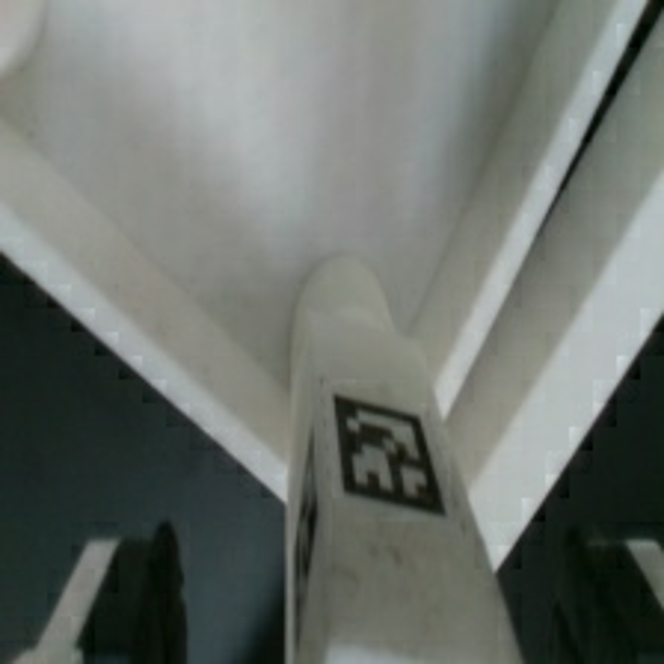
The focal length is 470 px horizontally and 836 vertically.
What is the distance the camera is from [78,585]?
7.5 cm

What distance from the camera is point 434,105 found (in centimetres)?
14.3

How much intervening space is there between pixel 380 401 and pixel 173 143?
78 mm

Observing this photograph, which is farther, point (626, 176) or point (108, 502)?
point (108, 502)

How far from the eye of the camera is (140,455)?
16.4 cm

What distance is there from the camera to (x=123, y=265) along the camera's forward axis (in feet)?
0.445

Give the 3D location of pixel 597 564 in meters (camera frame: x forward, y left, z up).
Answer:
(0.078, -0.043, -0.022)

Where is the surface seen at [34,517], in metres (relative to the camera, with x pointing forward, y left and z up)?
(0.165, 0.107, -0.038)

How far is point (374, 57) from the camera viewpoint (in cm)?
13.8

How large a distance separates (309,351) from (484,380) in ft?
0.215

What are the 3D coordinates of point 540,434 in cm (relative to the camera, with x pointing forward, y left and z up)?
(14.0, -6.1, -1.8)

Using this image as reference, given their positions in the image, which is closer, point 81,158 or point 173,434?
point 81,158

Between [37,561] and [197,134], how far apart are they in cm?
10.9

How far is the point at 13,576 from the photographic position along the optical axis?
0.558 ft

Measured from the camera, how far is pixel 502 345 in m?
0.150

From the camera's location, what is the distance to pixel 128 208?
0.141 m

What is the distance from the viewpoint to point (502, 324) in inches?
6.00

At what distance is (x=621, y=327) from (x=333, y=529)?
10.0cm

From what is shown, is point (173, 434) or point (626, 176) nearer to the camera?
point (626, 176)

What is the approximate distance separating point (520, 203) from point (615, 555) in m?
0.065

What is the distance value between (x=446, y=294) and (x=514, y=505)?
4.2 cm
